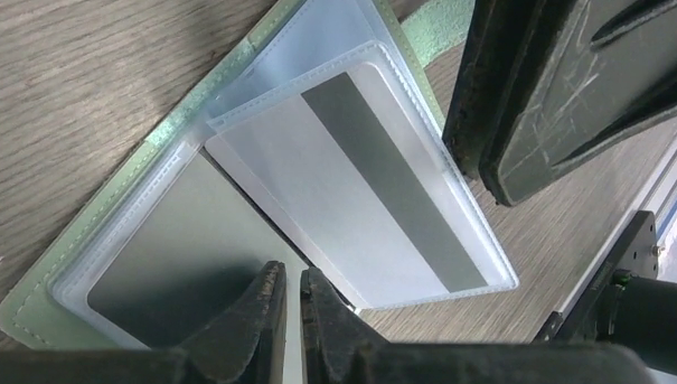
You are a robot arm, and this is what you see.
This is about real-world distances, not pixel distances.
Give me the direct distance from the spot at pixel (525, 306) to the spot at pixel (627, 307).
I'd say 10 cm.
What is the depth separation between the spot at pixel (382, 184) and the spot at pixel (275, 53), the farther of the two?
About 2 cm further away.
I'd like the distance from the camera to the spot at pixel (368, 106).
It's roughly 11 cm from the lens.
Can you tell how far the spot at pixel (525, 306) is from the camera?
The spot at pixel (525, 306) sits about 30 cm away.
